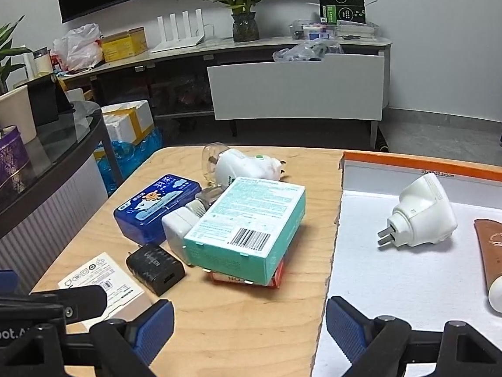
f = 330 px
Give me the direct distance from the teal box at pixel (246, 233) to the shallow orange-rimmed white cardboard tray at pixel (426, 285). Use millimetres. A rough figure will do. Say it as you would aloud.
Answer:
One hundred sixty millimetres
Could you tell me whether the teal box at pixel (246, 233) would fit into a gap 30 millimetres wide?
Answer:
No
